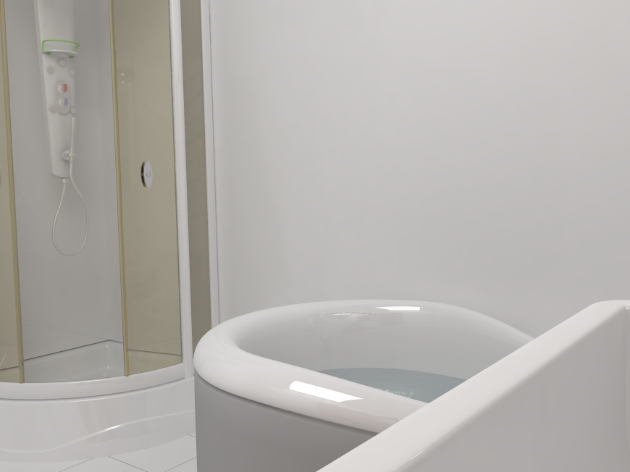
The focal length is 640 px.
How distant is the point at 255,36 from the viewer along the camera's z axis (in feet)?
8.99

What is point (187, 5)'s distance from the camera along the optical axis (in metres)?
2.76

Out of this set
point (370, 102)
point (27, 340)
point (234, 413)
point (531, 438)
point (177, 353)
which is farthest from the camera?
point (27, 340)

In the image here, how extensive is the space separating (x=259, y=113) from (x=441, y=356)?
4.25ft

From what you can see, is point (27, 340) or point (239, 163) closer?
point (239, 163)

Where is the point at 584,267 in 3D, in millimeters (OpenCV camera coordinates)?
(838, 98, 1991)

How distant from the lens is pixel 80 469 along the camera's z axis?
2.46 m

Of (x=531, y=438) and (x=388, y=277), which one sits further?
(x=388, y=277)

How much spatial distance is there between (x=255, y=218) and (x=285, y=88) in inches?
22.7

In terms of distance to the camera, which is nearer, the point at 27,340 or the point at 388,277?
the point at 388,277

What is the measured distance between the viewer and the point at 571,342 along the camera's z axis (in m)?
0.55

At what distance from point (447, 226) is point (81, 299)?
206 centimetres

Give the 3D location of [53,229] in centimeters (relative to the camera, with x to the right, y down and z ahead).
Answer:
(-123, -3, 302)

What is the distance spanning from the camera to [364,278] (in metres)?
2.49

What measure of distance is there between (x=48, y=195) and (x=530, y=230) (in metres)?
2.33

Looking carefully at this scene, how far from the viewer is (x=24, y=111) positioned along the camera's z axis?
3.11 m

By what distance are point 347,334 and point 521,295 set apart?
0.60m

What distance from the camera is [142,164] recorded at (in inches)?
103

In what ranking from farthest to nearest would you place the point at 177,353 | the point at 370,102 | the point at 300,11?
the point at 177,353
the point at 300,11
the point at 370,102

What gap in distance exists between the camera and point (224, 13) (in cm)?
284

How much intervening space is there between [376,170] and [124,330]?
1195mm

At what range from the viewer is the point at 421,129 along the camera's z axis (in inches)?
90.3

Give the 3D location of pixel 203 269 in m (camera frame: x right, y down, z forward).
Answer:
(-0.50, 0.15, 2.89)
